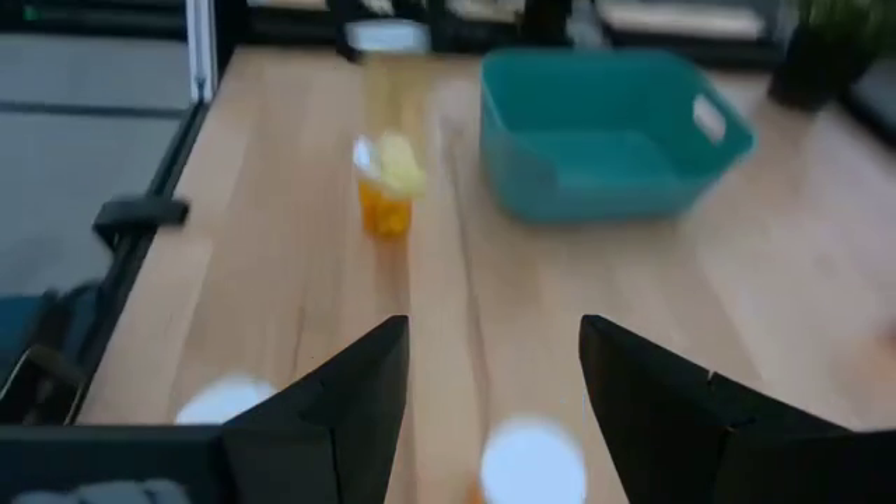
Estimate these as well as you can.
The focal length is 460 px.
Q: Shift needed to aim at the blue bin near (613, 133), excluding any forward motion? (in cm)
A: right by 15.3 / up by 0.9
